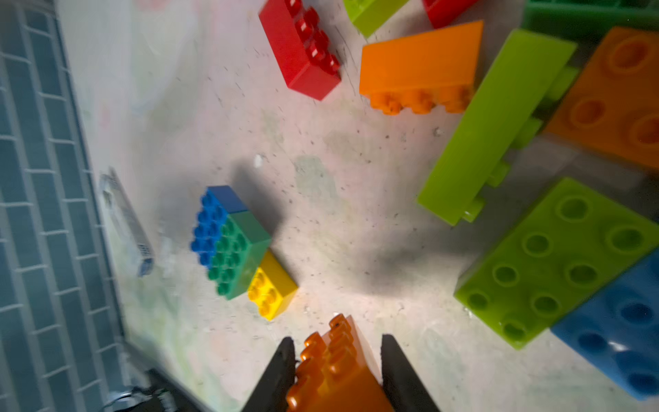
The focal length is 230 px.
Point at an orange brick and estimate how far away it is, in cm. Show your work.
Pixel: (417, 70)
Edges: (360, 70), (476, 66)
Size in the image = √((476 - 360)² + (70 - 66)²) = 116 px
True size ≈ 4.7 cm
Depth = focal length · true size / size in the image = 230 · 4.7 / 116 = 9.3 cm
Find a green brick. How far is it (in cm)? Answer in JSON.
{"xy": [580, 238], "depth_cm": 8.3}
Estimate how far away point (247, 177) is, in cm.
22.1
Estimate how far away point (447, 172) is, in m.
0.095
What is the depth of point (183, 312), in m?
0.353
